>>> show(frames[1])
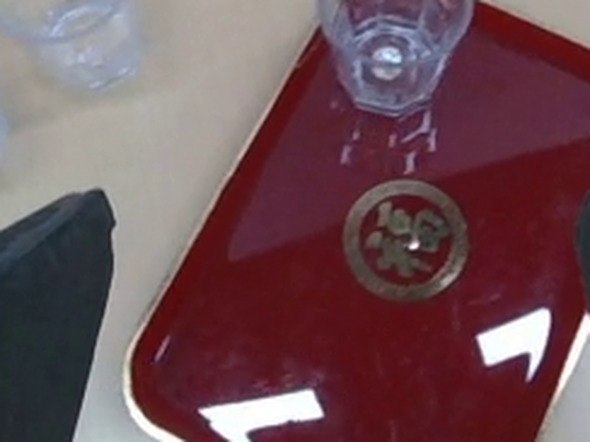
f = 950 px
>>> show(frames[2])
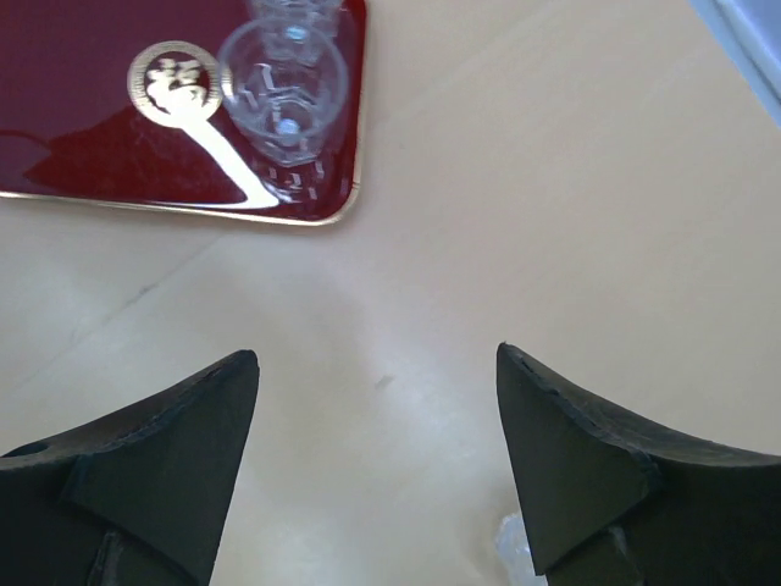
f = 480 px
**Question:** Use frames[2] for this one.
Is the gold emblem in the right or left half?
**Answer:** left

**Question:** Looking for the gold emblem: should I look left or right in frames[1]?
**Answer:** right

